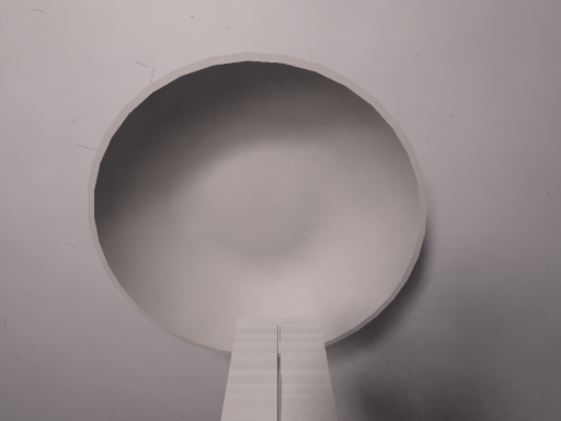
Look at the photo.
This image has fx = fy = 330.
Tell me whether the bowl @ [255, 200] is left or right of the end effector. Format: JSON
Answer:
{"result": "left"}
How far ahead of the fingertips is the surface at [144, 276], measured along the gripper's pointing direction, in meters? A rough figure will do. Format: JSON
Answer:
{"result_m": 0.08}
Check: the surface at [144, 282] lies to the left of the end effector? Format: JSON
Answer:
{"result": true}
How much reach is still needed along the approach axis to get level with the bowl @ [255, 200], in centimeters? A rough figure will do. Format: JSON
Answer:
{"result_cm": 11}
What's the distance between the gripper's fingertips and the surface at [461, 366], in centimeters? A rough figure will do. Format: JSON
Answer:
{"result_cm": 23}
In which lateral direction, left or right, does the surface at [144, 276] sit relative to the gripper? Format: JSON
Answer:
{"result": "left"}
